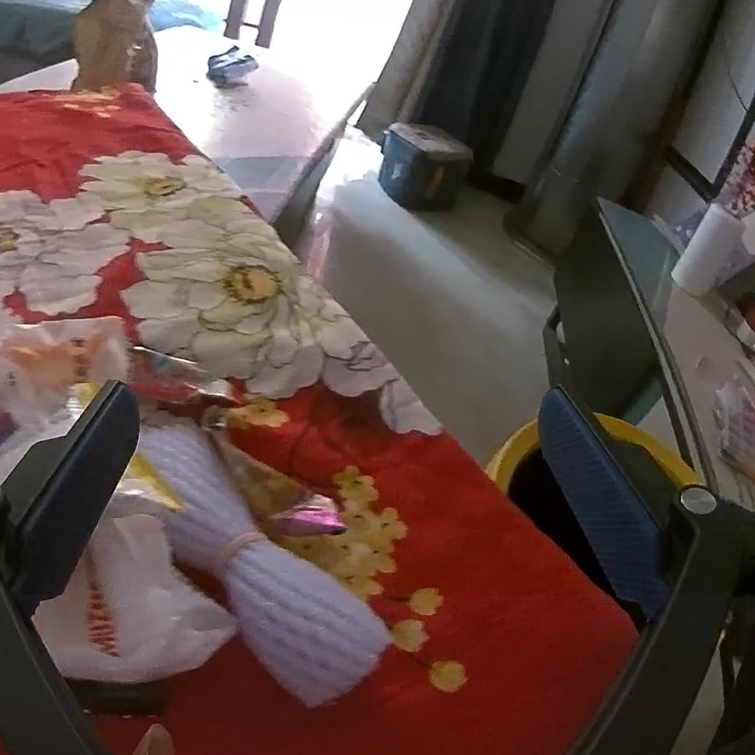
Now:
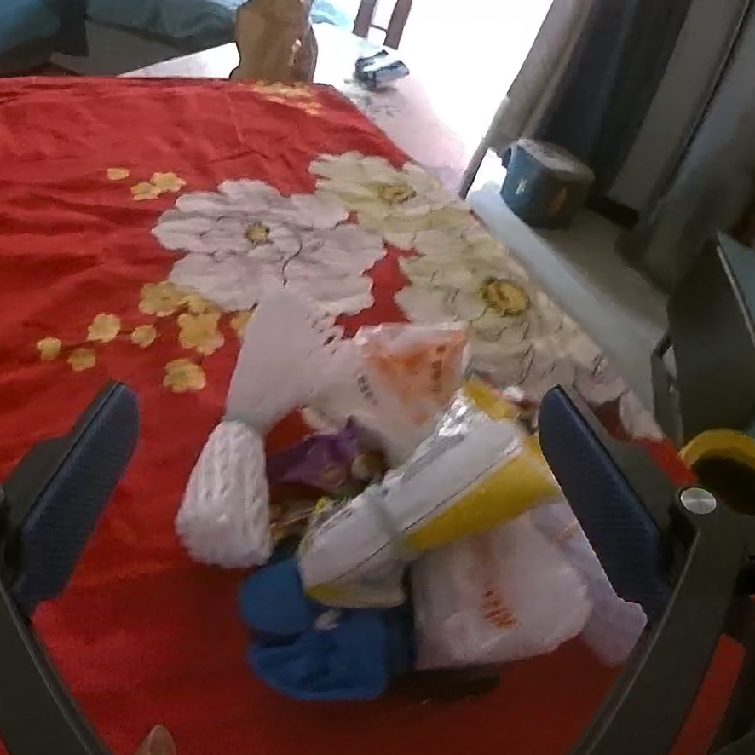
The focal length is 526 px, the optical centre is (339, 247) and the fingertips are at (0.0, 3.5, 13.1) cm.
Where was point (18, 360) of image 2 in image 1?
out of view
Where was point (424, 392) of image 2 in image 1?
[55, 383]
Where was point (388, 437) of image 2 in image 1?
[26, 430]
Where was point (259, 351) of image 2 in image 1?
out of view
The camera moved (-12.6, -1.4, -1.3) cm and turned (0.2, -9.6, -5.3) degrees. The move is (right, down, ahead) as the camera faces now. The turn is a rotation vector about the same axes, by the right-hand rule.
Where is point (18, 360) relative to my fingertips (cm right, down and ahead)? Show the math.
In image 1: out of view, so can't triangulate
Depth by eye ~ 22.9 cm
Right of the camera ~ -16.5 cm
Down from the camera ~ 5.8 cm
From the fingertips = (right, down, depth) - fingertips = (-16.5, 5.8, 22.9) - (0.0, 3.5, 13.1) = (-16.5, 2.3, 9.8) cm
Between the fingers? no
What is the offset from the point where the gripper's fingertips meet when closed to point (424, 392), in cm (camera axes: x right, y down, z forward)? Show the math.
In image 1: (55, 383)
Lens distortion: too large to triangulate
Depth by eye ~ 22.1 cm
Right of the camera ~ 3.7 cm
Down from the camera ~ 6.3 cm
From the fingertips = (right, down, depth) - fingertips = (3.7, 6.3, 22.1) - (0.0, 3.5, 13.1) = (3.7, 2.8, 9.0) cm
Between the fingers? no
